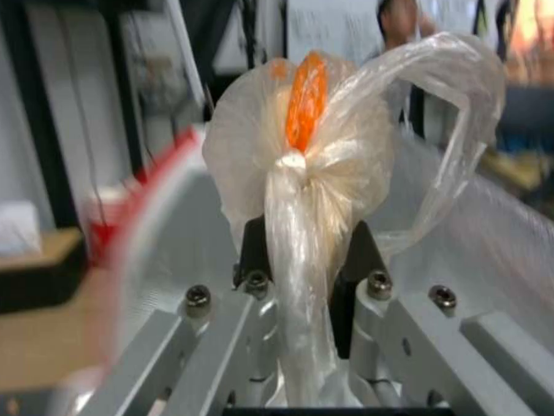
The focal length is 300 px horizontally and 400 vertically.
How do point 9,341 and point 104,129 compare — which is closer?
point 9,341

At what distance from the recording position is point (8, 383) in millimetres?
569

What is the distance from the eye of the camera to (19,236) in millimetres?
645

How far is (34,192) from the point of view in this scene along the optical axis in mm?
665

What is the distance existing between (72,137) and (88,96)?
4.01 inches

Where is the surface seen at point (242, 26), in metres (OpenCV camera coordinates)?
(-0.127, -0.510, 1.099)

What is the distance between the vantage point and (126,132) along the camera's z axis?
0.92m

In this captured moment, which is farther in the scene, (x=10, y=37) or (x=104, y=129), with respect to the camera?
(x=104, y=129)

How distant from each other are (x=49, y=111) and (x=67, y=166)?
0.10 metres

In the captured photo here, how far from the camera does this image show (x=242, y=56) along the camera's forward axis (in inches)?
44.04

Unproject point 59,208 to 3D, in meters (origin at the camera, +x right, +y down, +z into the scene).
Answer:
(-0.518, 0.002, 0.697)

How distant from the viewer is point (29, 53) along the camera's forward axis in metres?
0.61

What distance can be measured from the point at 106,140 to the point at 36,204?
0.23 meters

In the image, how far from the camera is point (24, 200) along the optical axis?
66.9 cm

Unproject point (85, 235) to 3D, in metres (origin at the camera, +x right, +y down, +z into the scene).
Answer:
(-0.509, 0.054, 0.782)

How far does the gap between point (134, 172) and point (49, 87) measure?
0.34m

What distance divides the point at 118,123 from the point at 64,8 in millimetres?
258

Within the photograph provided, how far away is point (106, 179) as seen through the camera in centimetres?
85.1

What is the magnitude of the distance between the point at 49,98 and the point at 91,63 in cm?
15.9

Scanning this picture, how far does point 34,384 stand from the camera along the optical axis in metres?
0.56
